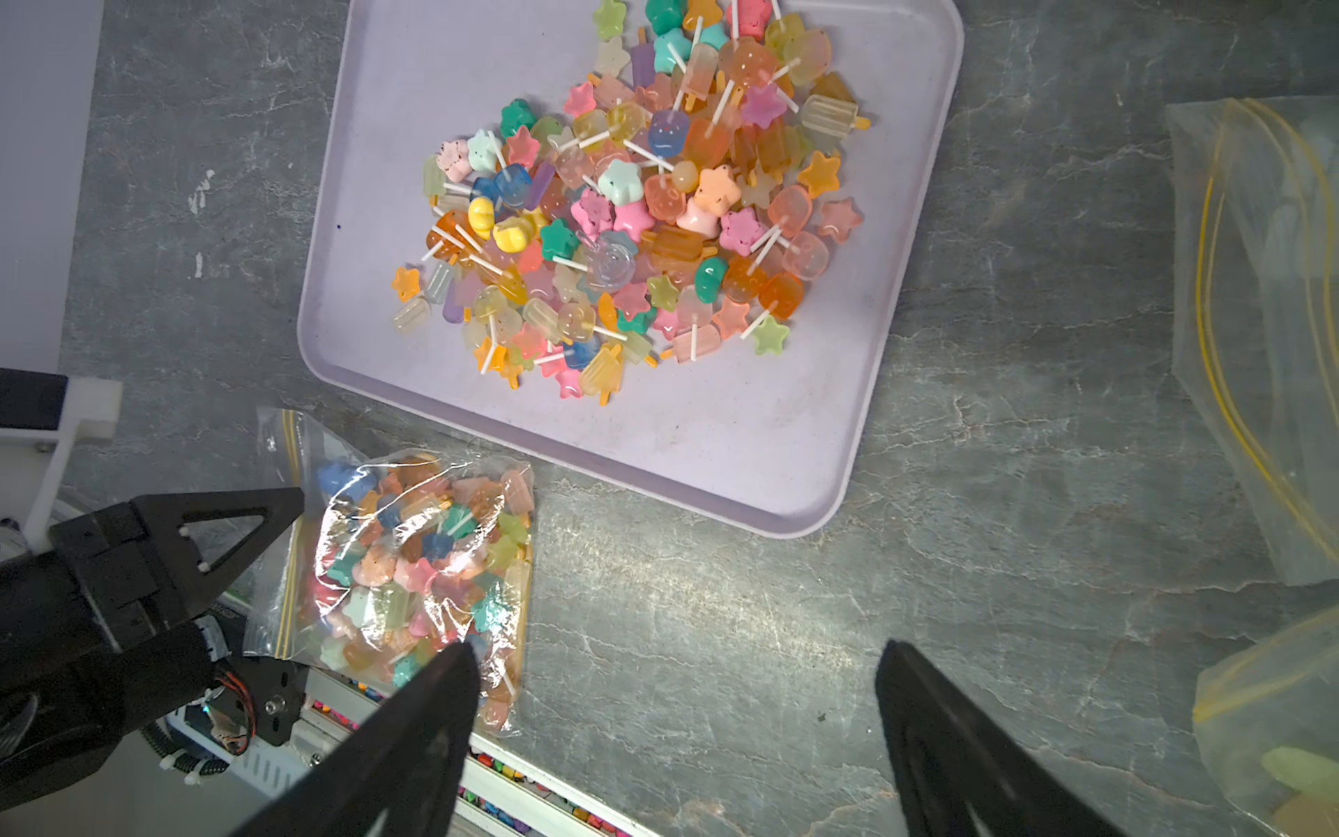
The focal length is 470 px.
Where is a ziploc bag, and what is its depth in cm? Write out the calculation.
Pixel: (397, 573)
Opposite edges: (360, 682), (411, 449)
Size in the image = sqrt((411 - 360)**2 + (682 - 449)**2) = 239 px
Actual size ~ 16.2 cm
Depth = focal length * actual size / size in the image = 470 * 16.2 / 239 = 31.9 cm
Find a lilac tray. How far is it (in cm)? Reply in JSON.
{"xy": [732, 437], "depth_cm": 26.7}
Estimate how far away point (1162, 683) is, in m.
0.224
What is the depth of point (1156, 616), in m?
0.223
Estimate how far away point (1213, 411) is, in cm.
21.7
